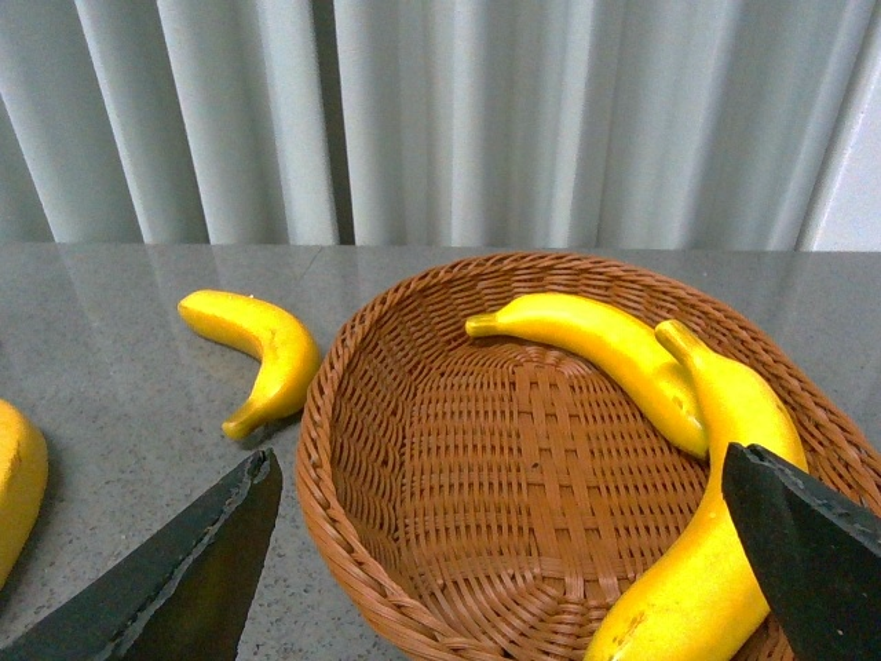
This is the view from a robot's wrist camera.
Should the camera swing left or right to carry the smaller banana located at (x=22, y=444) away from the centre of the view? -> Right
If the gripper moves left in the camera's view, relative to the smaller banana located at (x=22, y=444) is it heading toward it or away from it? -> Toward it
